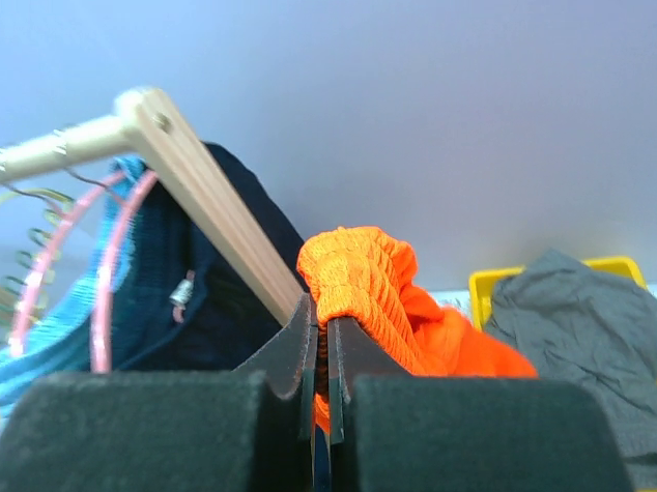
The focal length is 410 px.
Which is closer: the spot at pixel 260,386, the spot at pixel 461,193? Answer: spot at pixel 260,386
How far away does the spot at pixel 252,184 sit from the point where this was shot? Use centimetres. Number only. Answer: 53.2
Depth reading at the spot at pixel 19,67? Use centimetres. Number only. Answer: 60.4
The spot at pixel 461,193 and the spot at pixel 19,67: distance? Use centimetres. Number only. Answer: 69.2
The spot at pixel 246,93 to the spot at pixel 234,107, how far? Use centimetres. Number only. Answer: 3.2
How far off is the spot at pixel 246,93 from whoever took this picture? Use centimetres. Number only. Answer: 56.9
Depth estimate for the spot at pixel 234,107, please. Use centimetres. Number only. Answer: 59.0
How far apart, point to point, are the spot at pixel 260,386 and the spot at pixel 252,184? Use centimetres. Number only. Answer: 51.2
